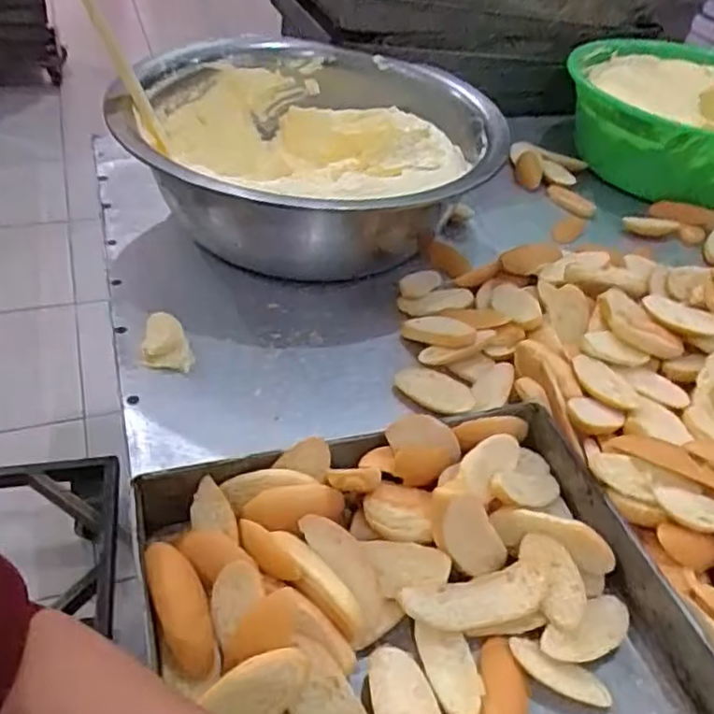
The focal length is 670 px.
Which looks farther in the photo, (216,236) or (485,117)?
(485,117)

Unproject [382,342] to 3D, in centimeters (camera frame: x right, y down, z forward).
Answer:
(2.9, -1.6, 74.4)

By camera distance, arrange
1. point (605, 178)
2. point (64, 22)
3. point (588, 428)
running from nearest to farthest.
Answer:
point (588, 428) → point (605, 178) → point (64, 22)

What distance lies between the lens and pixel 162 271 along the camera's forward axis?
0.78 metres

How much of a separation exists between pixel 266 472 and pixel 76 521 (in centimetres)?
76.7

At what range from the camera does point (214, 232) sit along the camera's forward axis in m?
0.79

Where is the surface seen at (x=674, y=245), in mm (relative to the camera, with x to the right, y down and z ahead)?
(461, -162, 974)

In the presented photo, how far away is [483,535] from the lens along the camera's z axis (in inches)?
20.62

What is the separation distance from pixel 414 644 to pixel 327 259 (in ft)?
1.44

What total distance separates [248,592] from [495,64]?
3.464 ft

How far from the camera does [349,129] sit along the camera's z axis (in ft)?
3.20

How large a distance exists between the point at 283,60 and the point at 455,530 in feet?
2.42

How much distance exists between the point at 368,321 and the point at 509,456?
0.27m

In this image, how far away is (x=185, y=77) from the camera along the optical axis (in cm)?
88.9

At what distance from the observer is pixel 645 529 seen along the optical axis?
53.9cm

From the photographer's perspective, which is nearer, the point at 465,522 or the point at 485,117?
the point at 465,522

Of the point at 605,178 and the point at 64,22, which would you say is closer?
the point at 605,178

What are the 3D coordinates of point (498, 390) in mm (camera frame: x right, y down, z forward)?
(140, 33, 664)

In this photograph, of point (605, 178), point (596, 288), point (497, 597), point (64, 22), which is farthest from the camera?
point (64, 22)

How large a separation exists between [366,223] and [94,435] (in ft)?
2.86

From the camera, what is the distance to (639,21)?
4.152 feet

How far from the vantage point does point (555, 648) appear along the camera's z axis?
493 millimetres

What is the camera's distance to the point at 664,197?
104.8 cm
